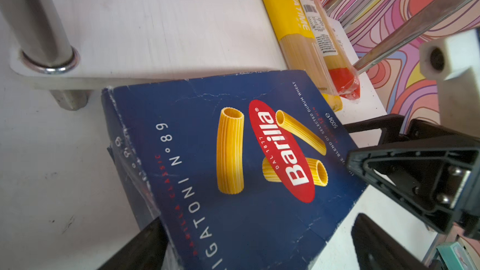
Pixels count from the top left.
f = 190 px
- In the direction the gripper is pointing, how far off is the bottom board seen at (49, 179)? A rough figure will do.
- 6 cm.
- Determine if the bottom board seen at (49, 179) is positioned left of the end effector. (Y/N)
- Y.
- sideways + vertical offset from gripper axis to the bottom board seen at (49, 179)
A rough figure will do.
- 18 cm to the left, 3 cm down.
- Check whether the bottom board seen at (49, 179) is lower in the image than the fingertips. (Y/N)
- N.
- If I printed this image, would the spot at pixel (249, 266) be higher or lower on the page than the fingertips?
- Lower.
